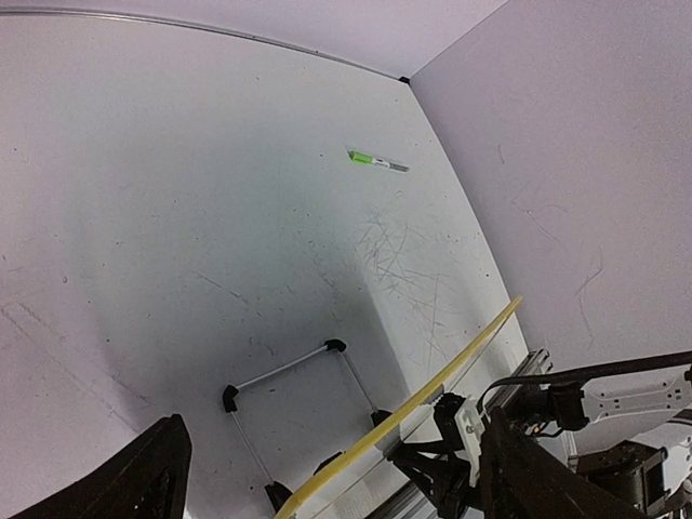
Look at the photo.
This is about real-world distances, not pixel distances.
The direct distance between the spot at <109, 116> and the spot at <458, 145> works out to 73cm.
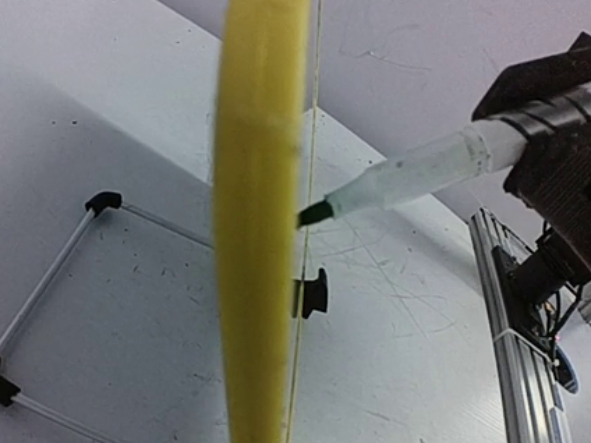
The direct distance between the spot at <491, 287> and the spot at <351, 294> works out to 28cm.
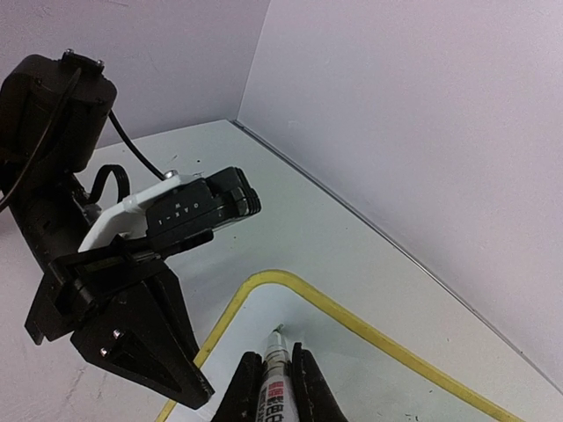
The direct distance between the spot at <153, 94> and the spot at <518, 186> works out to 67cm.
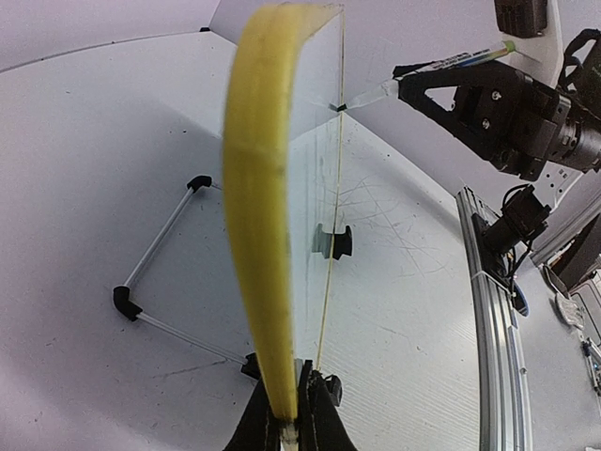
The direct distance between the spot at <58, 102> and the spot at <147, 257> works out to 23cm.
